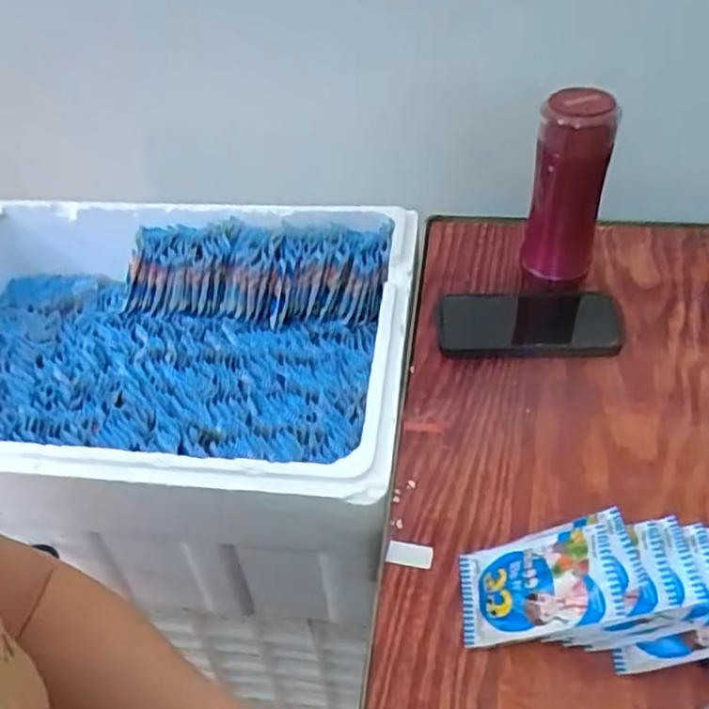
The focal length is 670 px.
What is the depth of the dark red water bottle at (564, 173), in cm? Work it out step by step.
Endpoints: (584, 87), (551, 282)
True size ≈ 18.8 cm
Size in pixels = sqrt((584 - 551)^2 + (282 - 87)^2) = 198 px
Distance = focal length * true size / size in pixels = 670 * 18.8 / 198 = 63.6 cm
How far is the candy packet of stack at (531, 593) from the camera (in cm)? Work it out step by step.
Endpoints: (462, 606), (615, 568)
True size ≈ 10.3 cm
Size in pixels = sqrt((615 - 462)^2 + (606 - 568)^2) = 158 px
Distance = focal length * true size / size in pixels = 670 * 10.3 / 158 = 43.7 cm
